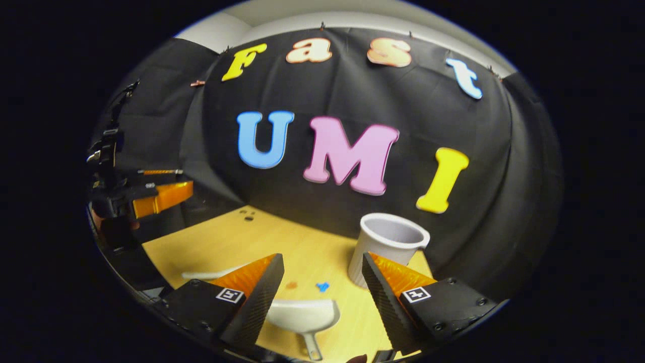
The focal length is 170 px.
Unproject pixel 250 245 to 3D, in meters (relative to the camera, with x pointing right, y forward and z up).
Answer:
(-0.310, 0.592, -0.288)

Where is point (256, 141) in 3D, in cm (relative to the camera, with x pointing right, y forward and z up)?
(-30.1, 65.8, 22.2)

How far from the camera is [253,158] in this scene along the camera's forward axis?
27.01 inches

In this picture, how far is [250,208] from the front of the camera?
3.088ft

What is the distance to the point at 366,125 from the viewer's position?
51.0 cm

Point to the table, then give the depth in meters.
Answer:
(241, 237), 0.633 meters

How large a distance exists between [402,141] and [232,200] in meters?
0.844

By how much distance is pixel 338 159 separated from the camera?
59.4cm

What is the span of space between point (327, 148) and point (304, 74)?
1.198 ft

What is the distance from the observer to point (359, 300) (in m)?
0.378

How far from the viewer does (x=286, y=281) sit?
0.436m

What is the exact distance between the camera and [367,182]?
59.6 cm

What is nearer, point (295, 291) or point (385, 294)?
point (385, 294)

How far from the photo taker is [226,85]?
0.537 m

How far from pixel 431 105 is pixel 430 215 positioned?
0.490 m

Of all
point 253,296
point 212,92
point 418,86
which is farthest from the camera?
point 212,92

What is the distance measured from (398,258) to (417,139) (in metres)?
0.441

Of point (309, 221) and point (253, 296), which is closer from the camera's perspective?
point (253, 296)
